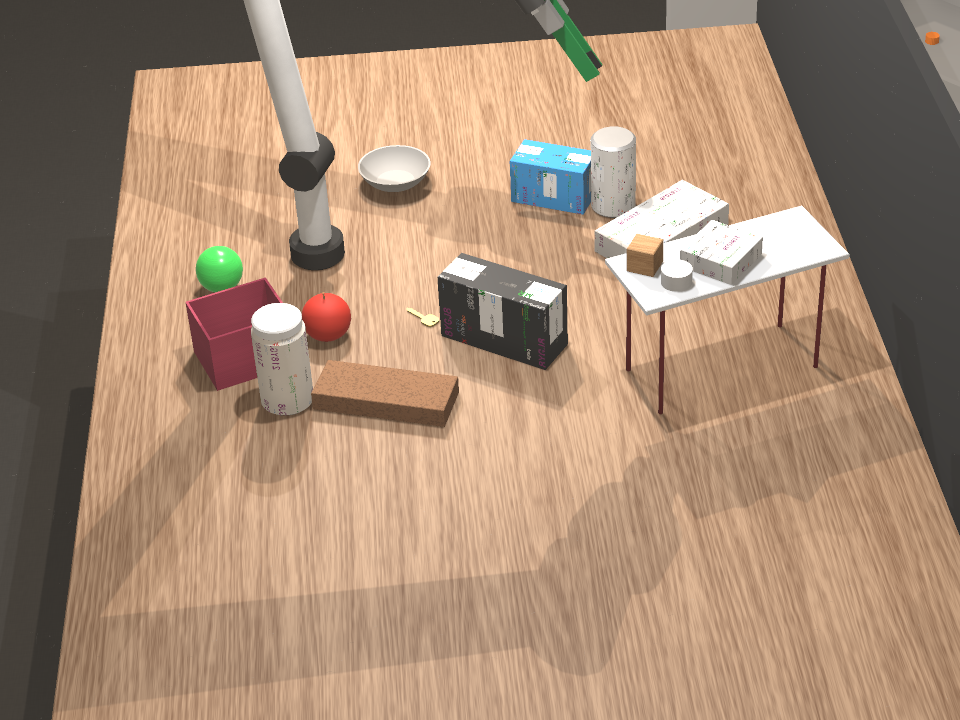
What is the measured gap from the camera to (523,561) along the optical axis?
228.2 cm

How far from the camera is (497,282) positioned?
2.55 m

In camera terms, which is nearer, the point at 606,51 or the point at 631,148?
the point at 631,148

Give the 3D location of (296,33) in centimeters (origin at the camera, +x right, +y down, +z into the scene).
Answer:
(-43.8, -77.9, 457.5)

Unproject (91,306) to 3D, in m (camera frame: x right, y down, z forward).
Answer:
(-0.760, -0.105, 3.749)

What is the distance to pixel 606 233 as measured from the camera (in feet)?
8.99

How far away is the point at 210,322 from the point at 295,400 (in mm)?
200

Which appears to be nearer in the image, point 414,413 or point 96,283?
point 414,413

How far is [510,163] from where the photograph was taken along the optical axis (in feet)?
9.31

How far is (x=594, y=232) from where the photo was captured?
2751mm

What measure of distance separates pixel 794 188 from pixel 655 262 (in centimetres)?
55.6

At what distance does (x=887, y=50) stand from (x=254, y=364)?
0.92 m

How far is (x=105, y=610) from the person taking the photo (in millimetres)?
2248

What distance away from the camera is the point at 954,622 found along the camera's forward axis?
2175 mm

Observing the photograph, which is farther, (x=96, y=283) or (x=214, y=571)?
(x=96, y=283)

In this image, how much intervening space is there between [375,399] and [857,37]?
0.81 meters

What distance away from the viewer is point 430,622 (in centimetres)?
221.0
